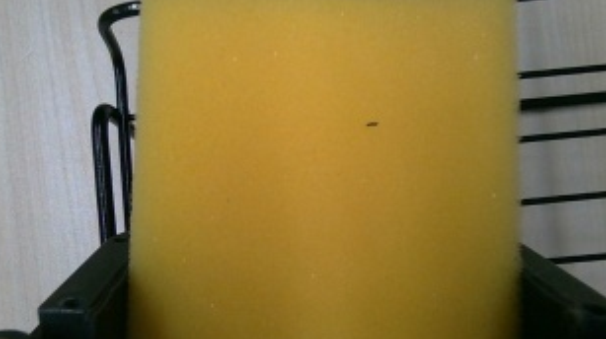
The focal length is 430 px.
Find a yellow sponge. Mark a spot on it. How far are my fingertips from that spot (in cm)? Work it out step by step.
Where the fingertips would meet: pixel (299, 245), depth ≈ 11.2 cm
Yellow sponge: pixel (322, 221), depth ≈ 6.3 cm
Forward = object depth - fingertip depth = 6.3 - 11.2 = -4.9 cm
Right of the fingertips ≈ -0.1 cm
Down from the fingertips ≈ -0.6 cm
Distance = sqrt(forward^2 + right^2 + down^2) = sqrt((-4.9)^2 + (-0.1)^2 + (-0.6)^2) = 4.9 cm
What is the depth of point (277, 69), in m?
0.064
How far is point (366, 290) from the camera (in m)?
0.062
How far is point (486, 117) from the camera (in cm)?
6.5
